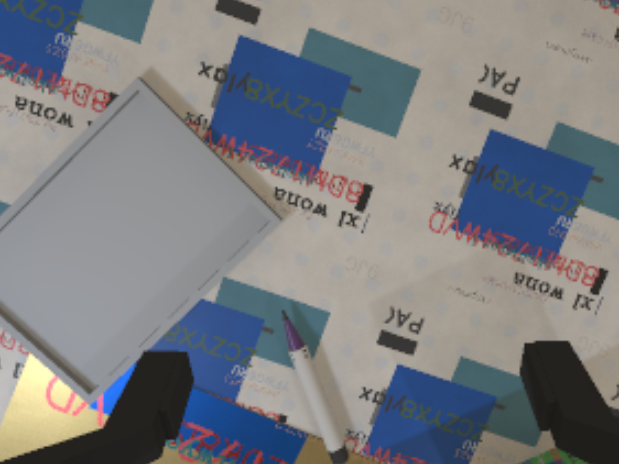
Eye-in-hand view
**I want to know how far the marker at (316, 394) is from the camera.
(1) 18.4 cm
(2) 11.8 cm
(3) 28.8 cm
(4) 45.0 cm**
4

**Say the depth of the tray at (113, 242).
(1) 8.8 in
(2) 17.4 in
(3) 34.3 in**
2

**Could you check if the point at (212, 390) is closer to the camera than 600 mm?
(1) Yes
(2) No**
1

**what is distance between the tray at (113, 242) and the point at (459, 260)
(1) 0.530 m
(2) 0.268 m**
2

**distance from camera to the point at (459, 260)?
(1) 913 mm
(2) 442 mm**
2

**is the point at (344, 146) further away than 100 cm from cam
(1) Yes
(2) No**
2

